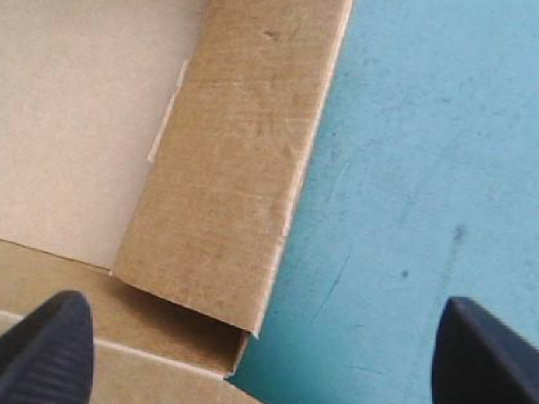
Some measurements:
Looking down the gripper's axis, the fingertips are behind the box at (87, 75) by 26 cm.
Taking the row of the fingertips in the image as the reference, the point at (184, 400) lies below it.
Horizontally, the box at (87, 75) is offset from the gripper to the left.
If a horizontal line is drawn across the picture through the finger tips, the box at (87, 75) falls above it.
